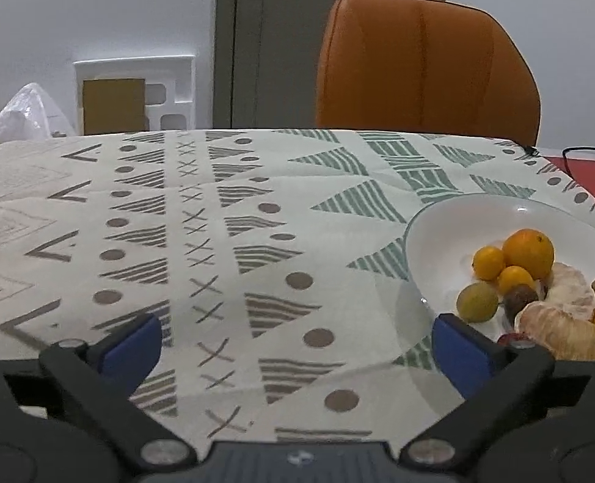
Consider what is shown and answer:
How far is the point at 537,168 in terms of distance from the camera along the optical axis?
1.574 feet

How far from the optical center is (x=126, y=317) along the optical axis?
0.256 m

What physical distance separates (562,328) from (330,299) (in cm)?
14.9

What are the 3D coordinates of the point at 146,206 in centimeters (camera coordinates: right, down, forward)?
(-12.5, -2.8, 36.3)

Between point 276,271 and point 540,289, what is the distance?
7.76 inches

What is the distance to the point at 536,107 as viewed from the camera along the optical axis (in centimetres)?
76.9

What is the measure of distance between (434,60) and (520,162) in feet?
1.182

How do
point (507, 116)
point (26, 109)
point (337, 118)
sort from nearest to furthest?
point (337, 118) < point (507, 116) < point (26, 109)

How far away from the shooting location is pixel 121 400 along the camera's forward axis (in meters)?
0.074

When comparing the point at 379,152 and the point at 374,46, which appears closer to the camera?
the point at 379,152

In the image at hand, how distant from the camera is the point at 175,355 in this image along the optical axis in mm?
246

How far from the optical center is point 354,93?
2.246 feet

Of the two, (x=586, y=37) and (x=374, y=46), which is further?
(x=586, y=37)

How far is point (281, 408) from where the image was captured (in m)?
0.224

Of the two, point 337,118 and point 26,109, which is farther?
point 26,109

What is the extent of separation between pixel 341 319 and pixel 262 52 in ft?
4.928

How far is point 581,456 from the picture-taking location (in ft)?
0.174

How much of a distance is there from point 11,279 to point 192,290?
0.133 m

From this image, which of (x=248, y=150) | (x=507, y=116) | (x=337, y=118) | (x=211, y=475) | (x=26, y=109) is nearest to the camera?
(x=211, y=475)

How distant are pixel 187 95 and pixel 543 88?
122.6 centimetres

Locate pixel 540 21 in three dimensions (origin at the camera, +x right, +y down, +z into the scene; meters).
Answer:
(0.713, -0.629, 1.073)

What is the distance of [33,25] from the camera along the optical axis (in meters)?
1.322

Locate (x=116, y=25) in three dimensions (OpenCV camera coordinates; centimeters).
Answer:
(-65.3, -76.7, 140.7)
